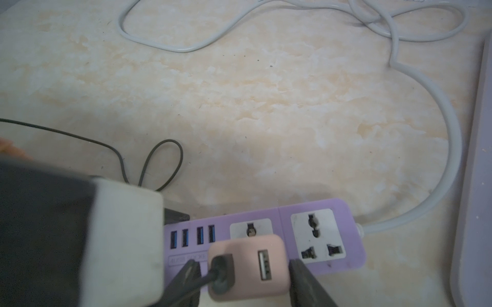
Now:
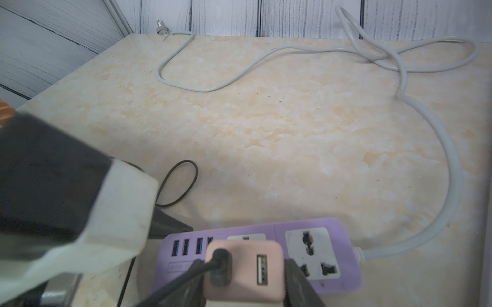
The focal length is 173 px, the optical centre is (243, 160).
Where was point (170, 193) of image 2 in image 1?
[155, 174]
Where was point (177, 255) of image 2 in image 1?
[176, 247]
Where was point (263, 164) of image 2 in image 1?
[257, 138]
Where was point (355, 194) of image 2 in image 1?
[350, 166]
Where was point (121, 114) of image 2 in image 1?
[77, 79]
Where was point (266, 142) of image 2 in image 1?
[258, 114]
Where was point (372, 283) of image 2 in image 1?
[365, 249]
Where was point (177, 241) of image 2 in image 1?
[175, 232]
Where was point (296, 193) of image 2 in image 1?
[293, 168]
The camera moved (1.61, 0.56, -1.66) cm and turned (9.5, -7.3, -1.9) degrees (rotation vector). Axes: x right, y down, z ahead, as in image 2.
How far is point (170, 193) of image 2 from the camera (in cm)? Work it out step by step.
Match in image 1: (155, 174)
Lens distortion: small
Corrected for the turn = (155, 174) rotated by (-9.5, 7.3, 1.9) degrees = (179, 199)
Shift in x = 179 - 170 = 9 px, too small to triangulate
Depth: about 20.4 cm
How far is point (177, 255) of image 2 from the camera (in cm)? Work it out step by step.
Match in image 1: (176, 247)
Lens distortion: small, but non-square pixels can throw off triangulation
Depth: about 13.5 cm
